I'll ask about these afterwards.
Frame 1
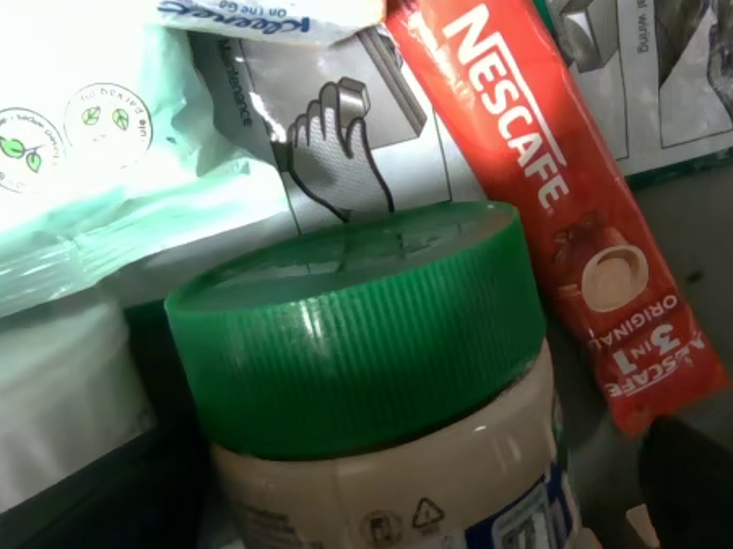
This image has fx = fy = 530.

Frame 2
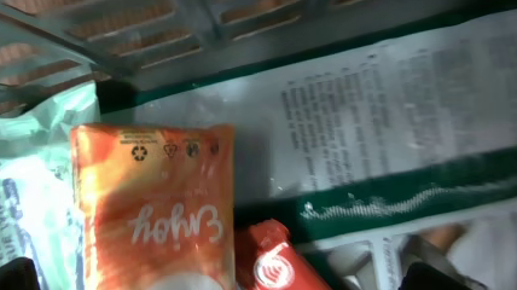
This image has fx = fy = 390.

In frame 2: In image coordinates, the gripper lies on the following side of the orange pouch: right.
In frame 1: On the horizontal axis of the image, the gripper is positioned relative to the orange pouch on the left.
